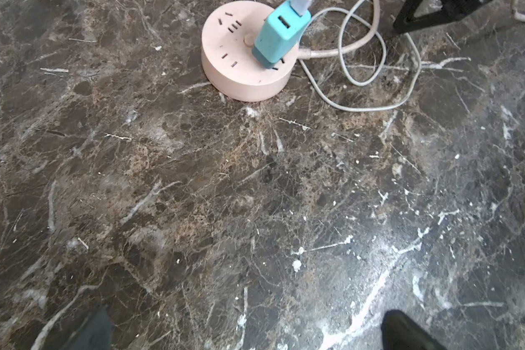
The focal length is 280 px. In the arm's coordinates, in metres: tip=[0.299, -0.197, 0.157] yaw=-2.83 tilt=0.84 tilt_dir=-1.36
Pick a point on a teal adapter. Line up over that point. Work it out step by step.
Teal adapter: at (284, 25)
Spot straight below the gripper: (224, 295)
Gap right in the picture: about 0.042 m
Gap up in the picture: about 0.197 m
Picture right, in the arm's axes = (cos(yaw), sin(yaw)) = (cos(-2.83), sin(-2.83)) = (-0.952, -0.307)
Picture up, in the arm's axes = (-sin(yaw), cos(yaw)) = (0.307, -0.952)
Move = gap right * picture right + gap up * picture up = 0.042 * (-0.952, -0.307) + 0.197 * (0.307, -0.952) = (0.020, -0.200) m
Goal = tip + move = (0.299, -0.197) + (0.020, -0.200) = (0.319, -0.397) m
Length of the move = sqrt(0.020^2 + (-0.200)^2) = 0.201 m
Lined up to begin with (within 0.02 m)? 0.201 >= 0.02, so no
